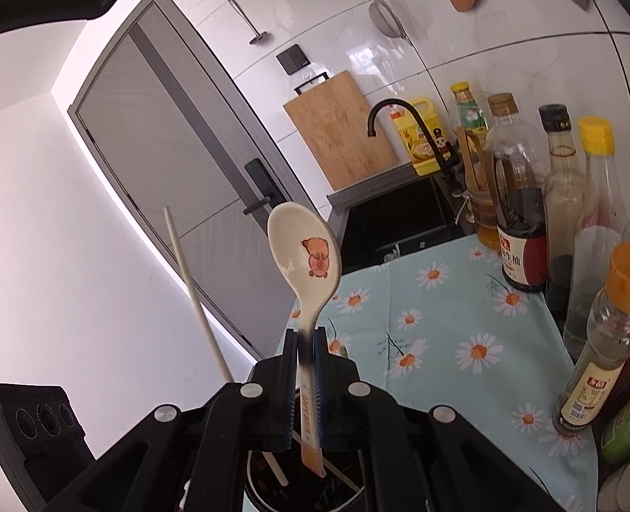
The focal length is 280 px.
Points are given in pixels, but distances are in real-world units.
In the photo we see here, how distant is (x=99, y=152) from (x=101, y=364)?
1.110 meters

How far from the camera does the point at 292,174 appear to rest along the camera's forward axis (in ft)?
3.313

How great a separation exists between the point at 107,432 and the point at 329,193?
58.47 inches

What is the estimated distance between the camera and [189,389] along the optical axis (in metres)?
1.316

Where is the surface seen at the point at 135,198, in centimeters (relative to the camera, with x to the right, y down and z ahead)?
(-94.7, -32.0, 121.8)

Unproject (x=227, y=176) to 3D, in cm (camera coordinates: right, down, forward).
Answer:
(-36.1, -33.5, 107.5)

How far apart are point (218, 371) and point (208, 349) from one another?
0.156 m

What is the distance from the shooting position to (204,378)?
4.698 ft

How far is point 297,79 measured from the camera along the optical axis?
0.789m

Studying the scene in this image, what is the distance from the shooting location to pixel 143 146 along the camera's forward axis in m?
1.043

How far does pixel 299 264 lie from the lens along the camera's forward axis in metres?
0.129

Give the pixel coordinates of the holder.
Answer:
[306, 501]

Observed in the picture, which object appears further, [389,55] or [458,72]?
[389,55]

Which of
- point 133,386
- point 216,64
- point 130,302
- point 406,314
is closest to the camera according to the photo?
point 406,314

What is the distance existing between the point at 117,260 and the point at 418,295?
1422 mm

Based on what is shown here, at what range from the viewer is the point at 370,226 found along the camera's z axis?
94.1 cm

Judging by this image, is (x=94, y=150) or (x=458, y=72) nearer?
(x=458, y=72)

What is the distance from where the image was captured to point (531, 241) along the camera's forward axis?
25.7 centimetres
